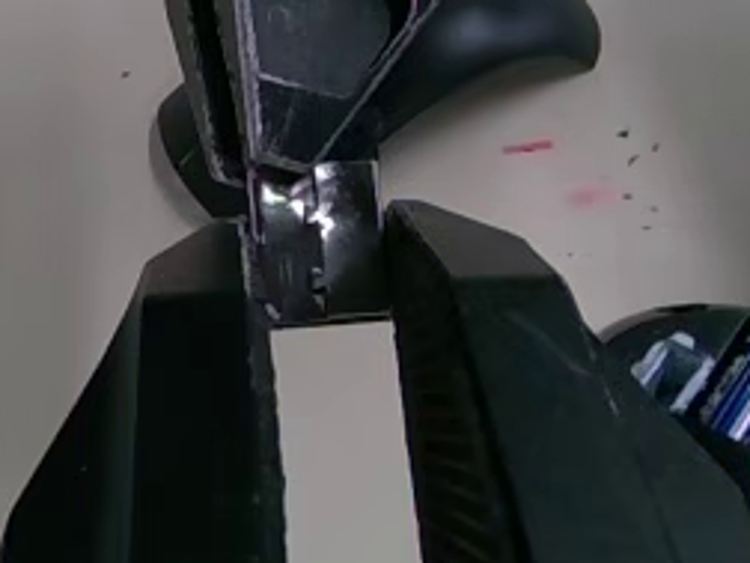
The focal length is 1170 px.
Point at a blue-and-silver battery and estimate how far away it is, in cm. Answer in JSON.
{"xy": [724, 373], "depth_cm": 20.2}
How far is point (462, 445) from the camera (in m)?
0.070
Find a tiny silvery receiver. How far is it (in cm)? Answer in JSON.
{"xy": [305, 242], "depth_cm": 9.6}
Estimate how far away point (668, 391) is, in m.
0.203
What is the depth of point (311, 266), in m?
0.096
